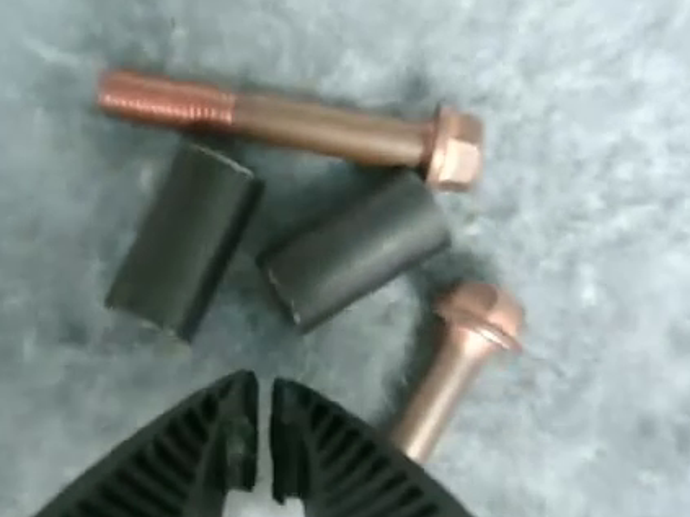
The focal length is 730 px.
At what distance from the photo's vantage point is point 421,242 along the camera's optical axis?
5.47 inches

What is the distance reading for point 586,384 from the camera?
14.9 centimetres

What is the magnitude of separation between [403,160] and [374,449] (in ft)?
0.188

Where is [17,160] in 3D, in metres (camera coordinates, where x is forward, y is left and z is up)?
(0.144, 0.065, 0.019)

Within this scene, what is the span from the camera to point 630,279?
0.152 m

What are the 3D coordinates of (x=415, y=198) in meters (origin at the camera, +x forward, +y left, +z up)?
(0.139, -0.013, 0.011)

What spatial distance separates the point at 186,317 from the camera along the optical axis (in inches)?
5.20

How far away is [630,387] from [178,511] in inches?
3.77

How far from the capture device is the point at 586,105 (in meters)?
0.156

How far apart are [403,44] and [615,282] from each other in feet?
0.214

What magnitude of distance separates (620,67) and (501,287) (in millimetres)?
54

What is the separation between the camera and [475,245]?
149mm

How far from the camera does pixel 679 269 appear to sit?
0.153 meters

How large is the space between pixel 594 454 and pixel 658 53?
0.277ft

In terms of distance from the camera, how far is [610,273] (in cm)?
15.2

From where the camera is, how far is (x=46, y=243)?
0.142 metres

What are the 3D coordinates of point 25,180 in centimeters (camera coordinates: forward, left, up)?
(14.3, 6.3, 1.5)

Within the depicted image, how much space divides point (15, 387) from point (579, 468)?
110mm
